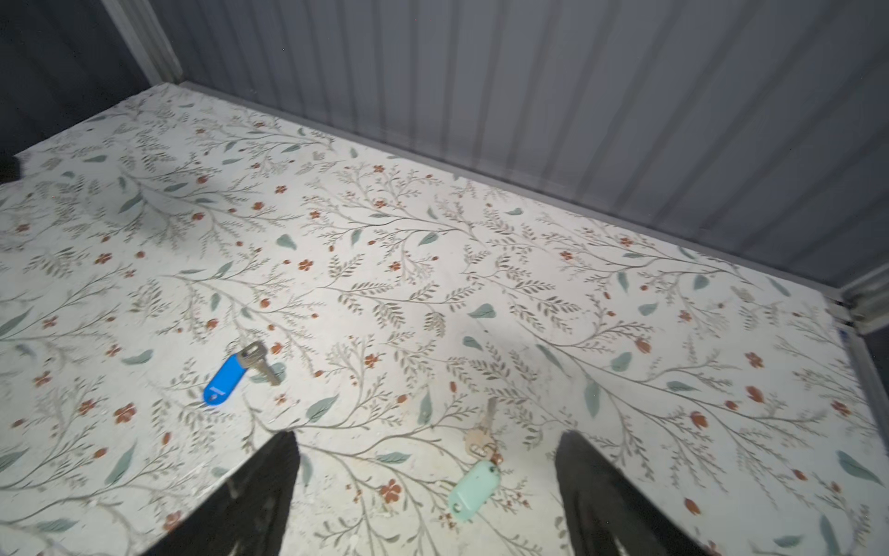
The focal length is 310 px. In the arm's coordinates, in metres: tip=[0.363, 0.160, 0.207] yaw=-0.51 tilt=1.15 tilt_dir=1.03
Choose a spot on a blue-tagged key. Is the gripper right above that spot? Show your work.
Blue-tagged key: at (248, 357)
Where the gripper would land: (409, 505)
Gap right in the picture ≈ -0.161 m
Gap up in the picture ≈ 0.113 m
Picture right, in the arm's axes = (cos(yaw), sin(yaw)) = (cos(-0.51), sin(-0.51)) = (0.873, -0.488)
Picture up, in the arm's axes = (-sin(yaw), cos(yaw)) = (0.488, 0.873)
Move = gap right × picture right + gap up × picture up = -0.161 × (0.873, -0.488) + 0.113 × (0.488, 0.873) = (-0.085, 0.177) m
Goal = tip + move = (0.363, 0.160) + (-0.085, 0.177) = (0.278, 0.337) m
Distance to move = √((-0.085)² + 0.177²) = 0.196 m
Lined up (within 0.02 m)? 0.196 ≥ 0.02, so no
